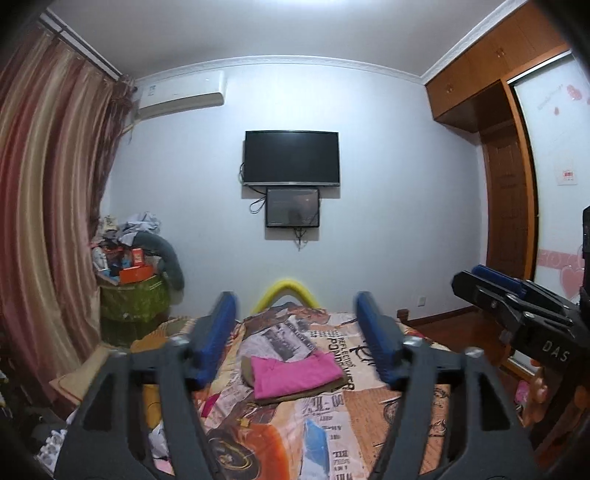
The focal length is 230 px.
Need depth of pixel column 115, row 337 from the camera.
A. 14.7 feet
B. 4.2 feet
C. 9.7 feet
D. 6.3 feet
B
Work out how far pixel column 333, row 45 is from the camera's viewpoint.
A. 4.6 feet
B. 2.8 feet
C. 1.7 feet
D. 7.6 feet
A
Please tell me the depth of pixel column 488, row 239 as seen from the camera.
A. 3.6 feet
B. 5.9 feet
B
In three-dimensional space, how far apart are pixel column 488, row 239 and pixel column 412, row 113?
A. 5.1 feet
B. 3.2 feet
A
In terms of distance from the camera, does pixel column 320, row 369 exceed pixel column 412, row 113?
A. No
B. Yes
A
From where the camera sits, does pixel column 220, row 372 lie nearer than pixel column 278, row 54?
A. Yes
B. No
A
